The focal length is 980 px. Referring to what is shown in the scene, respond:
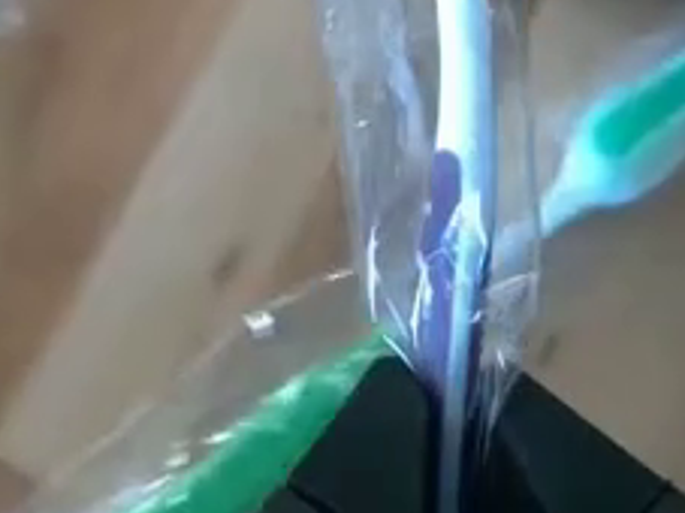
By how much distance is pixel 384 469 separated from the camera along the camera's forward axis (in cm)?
7.7

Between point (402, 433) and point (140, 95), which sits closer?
point (402, 433)

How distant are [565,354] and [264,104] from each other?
6.1cm

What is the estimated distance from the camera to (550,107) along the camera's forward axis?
0.16 meters

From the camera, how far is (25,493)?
0.465 ft

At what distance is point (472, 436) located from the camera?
8.8 centimetres

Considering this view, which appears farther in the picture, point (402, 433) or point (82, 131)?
point (82, 131)

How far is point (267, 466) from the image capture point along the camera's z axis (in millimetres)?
136

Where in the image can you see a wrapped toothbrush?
[408, 55]

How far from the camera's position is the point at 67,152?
15.5 centimetres

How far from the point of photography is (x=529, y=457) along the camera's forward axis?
0.08 meters

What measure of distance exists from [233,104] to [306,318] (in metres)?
0.04

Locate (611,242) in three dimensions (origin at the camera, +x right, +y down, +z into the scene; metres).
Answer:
(0.042, -0.002, 0.152)

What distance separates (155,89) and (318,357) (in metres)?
0.05

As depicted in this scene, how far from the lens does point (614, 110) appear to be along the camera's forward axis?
152 millimetres

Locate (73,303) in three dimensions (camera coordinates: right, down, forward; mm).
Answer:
(-41, 7, 149)

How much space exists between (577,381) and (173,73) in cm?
8.0
